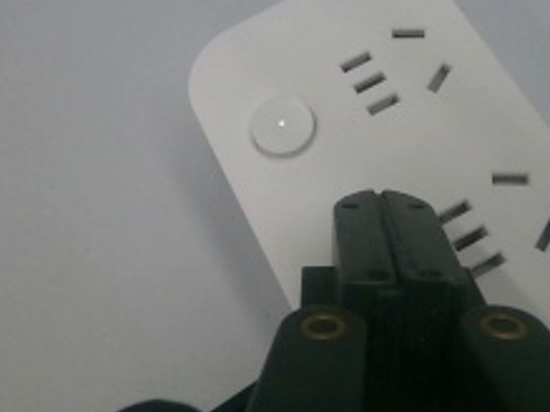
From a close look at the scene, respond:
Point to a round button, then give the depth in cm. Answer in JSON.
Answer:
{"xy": [282, 126], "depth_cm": 11.9}

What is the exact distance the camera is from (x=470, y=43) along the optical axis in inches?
4.71

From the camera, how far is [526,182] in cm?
10.9

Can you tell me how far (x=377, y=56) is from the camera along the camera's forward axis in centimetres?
12.2

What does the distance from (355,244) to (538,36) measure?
0.368 ft

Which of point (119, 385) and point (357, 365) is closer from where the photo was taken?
point (357, 365)

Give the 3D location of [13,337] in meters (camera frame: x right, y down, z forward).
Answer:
(-0.068, 0.035, 0.149)

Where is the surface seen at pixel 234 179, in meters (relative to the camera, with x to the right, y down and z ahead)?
(-0.008, -0.006, 0.119)

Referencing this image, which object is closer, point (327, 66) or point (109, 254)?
point (327, 66)

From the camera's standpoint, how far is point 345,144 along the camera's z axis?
117mm

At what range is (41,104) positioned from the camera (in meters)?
0.171

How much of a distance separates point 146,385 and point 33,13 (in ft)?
0.411

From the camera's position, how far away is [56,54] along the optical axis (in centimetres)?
17.7

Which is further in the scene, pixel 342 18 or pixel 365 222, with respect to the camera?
pixel 342 18

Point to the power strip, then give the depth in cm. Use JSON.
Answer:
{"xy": [440, 139], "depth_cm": 11.4}

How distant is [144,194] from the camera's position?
0.513 ft

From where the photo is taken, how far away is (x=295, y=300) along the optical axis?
10.2cm

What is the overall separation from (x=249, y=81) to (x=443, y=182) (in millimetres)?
49
